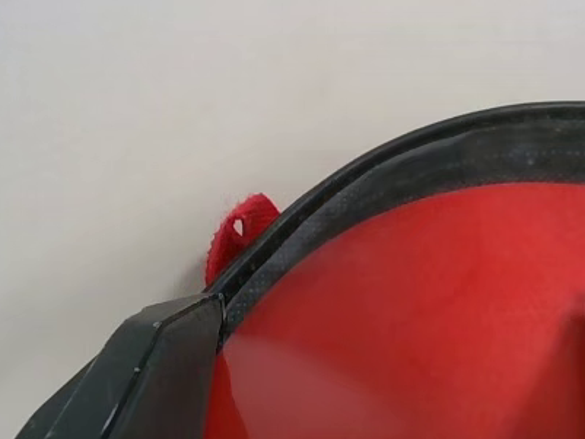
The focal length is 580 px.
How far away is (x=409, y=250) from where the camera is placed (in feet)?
0.36

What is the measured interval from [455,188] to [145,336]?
7.3cm

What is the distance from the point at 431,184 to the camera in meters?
0.12

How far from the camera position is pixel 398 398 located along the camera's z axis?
0.09 metres

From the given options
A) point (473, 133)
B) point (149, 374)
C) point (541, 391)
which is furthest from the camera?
point (473, 133)

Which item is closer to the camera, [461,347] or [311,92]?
[461,347]

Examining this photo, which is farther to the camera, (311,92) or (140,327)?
(311,92)

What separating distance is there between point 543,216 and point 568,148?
0.02m

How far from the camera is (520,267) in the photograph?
0.353 feet

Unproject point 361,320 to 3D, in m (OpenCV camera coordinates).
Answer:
(0.012, 0.018, 0.102)

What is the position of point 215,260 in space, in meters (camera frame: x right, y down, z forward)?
(-0.015, 0.008, 0.117)

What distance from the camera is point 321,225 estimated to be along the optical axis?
11.3 centimetres

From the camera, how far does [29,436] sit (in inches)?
2.46

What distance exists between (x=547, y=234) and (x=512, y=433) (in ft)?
0.14

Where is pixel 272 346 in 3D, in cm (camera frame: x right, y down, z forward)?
(-0.3, 2.2, 10.0)

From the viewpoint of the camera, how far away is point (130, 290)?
12.0 cm

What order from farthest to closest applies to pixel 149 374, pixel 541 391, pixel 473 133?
pixel 473 133 > pixel 541 391 > pixel 149 374

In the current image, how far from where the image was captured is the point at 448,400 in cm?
9.2

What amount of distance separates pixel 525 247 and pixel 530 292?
0.035 feet

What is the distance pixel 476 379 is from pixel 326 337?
27 millimetres

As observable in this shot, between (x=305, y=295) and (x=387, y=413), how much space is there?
2.6 centimetres

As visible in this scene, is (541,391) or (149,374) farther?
(541,391)

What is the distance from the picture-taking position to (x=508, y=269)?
107 millimetres
